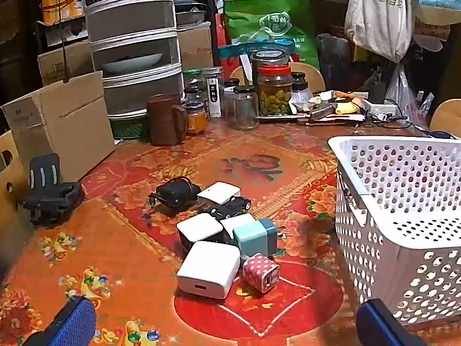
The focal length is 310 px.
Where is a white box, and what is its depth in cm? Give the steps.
Position in the image: (208, 273)
Opposite edges: (182, 263), (236, 274)
Span in the image = √((236 − 182)² + (274 − 263)²) = 55 px
True span ≈ 5.7 cm
Depth = focal length × true span / span in the image = 310 × 5.7 / 55 = 32.1 cm
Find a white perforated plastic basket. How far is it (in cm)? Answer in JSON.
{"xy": [441, 231], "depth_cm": 35.6}
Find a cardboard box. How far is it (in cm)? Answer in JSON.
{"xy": [63, 119], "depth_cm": 52.1}
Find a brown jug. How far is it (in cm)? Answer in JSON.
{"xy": [166, 112], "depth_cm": 67.5}
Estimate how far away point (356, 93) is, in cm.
91.4
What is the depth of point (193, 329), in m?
0.291
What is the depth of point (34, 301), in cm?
32.3
